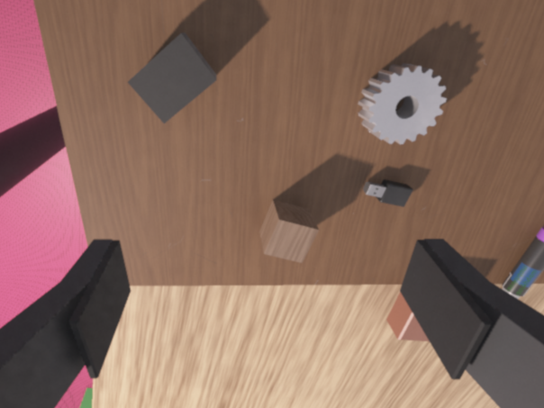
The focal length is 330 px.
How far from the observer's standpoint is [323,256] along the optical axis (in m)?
0.274

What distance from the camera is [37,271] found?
128.4 centimetres

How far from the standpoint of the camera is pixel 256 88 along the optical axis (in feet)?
0.669

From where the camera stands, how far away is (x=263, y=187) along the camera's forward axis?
237 millimetres

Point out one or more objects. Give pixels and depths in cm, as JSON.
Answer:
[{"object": "plug", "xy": [389, 192], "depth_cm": 24.2}, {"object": "marker", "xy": [534, 260], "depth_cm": 28.8}, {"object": "gear", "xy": [412, 108], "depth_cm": 21.3}, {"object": "block", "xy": [287, 231], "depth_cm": 22.3}]

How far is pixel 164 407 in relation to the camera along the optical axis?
1.136 feet

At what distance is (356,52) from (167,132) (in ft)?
0.412

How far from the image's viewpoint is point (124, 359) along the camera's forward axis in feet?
0.997

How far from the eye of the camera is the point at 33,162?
57.2 cm

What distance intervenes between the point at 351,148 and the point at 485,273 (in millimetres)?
176

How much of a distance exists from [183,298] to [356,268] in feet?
0.488

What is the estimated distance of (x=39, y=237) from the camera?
121.1 cm

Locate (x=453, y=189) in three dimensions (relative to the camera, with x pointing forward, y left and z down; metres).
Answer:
(0.261, -0.132, -0.011)

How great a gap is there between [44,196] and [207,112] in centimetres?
123.5

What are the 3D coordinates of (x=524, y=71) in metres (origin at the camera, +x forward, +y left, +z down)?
(0.225, -0.155, -0.083)
